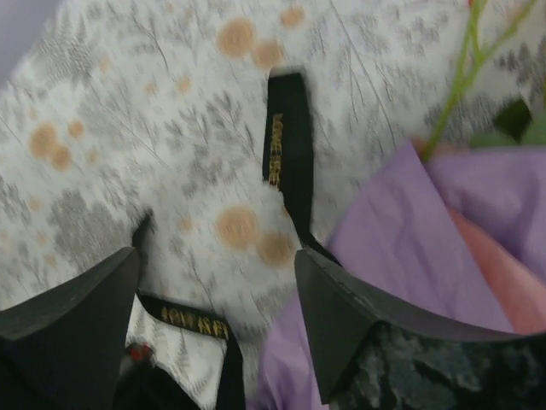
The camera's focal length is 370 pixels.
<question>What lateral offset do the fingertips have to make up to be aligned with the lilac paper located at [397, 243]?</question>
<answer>11.0 centimeters right</answer>
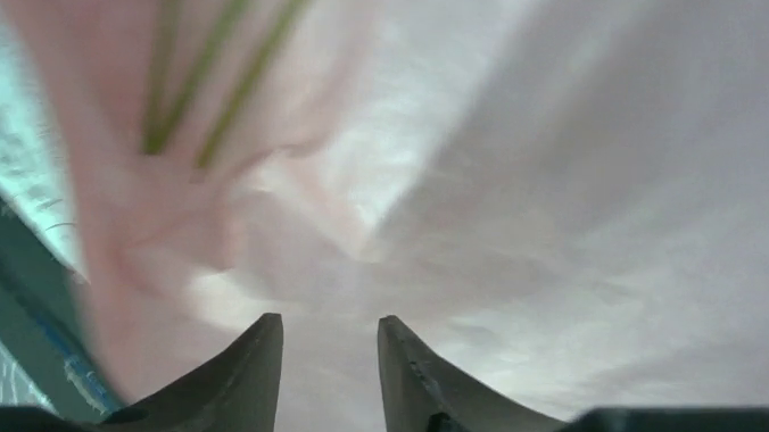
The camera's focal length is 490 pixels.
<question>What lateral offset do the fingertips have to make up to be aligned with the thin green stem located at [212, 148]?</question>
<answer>5.8 centimeters left</answer>
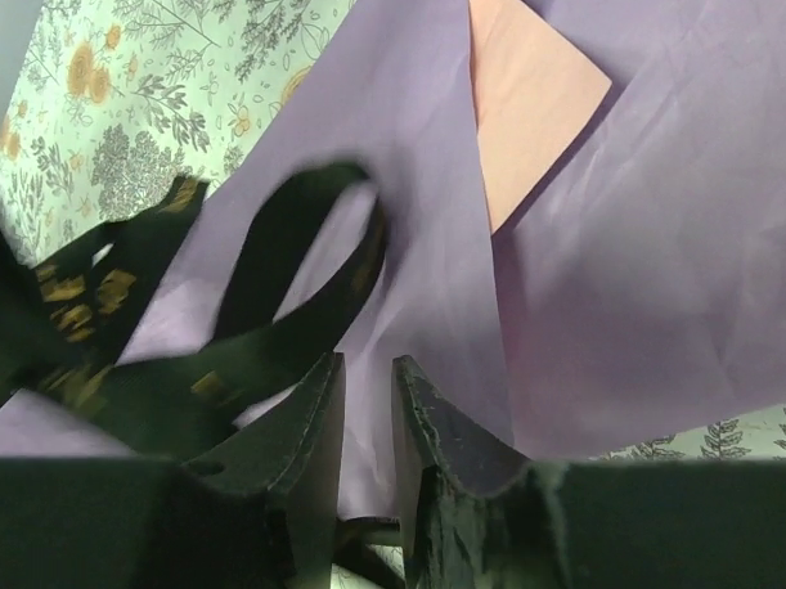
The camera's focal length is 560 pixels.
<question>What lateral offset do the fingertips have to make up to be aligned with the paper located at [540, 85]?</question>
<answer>4.4 centimeters right</answer>
